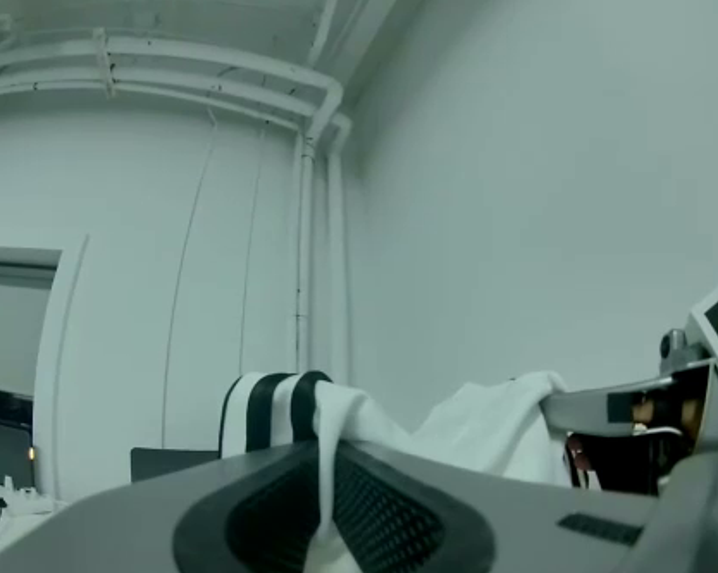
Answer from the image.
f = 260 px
[request] Compare the depth of pixel column 148, row 169 and pixel column 508, row 358. Which is farther?
[reply] Pixel column 148, row 169.
[request] Which has the larger depth value, pixel column 198, row 248 or pixel column 391, row 314?
[reply] Pixel column 391, row 314.
[request] Checking: how far is pixel column 181, row 231 from my camera right now, in centimeters?
[reply] 105.7 centimeters.
[request] Please give distance of pixel column 198, row 248 from pixel column 391, row 314. (Unit: centimeters)
[reply] 99.6 centimeters.
[request] Along the viewing direction, how far away is pixel column 245, row 277, in centimeters?
[reply] 113.9 centimeters.
[request] Please give distance of pixel column 148, row 169 from pixel column 508, row 358. (Unit: centimeters)
[reply] 180.5 centimeters.
